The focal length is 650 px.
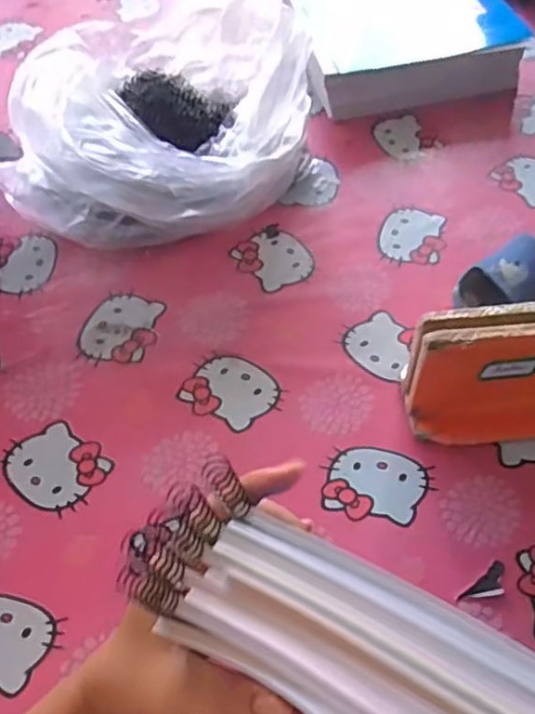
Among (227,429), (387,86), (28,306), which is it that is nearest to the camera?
(227,429)

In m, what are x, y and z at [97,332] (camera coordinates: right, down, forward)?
(-0.163, -0.021, 0.655)

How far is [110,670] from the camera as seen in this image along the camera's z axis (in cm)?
29.1

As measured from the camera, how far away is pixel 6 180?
0.729 m

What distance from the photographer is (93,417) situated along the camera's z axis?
596 mm

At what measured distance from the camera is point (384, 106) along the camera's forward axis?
0.833 m

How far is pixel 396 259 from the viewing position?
0.698 meters

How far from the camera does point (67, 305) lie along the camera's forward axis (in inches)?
26.75

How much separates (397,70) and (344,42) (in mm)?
71

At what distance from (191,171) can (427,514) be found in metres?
0.374

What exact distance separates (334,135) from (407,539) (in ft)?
1.693

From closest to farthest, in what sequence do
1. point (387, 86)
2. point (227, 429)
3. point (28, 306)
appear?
1. point (227, 429)
2. point (28, 306)
3. point (387, 86)

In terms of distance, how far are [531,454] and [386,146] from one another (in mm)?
429

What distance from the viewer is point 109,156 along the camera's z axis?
0.642m

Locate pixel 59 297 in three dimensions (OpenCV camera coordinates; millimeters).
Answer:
(-205, -55, 685)

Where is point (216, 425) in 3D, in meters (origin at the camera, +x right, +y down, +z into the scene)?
(-0.045, 0.062, 0.587)

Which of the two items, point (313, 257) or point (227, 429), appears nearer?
point (227, 429)

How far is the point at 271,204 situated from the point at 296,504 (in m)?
0.341

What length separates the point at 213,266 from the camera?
70.0cm

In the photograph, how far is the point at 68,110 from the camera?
0.658m

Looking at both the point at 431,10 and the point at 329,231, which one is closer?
the point at 329,231

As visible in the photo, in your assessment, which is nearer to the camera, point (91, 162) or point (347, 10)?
point (91, 162)

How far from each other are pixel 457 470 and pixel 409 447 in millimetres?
46
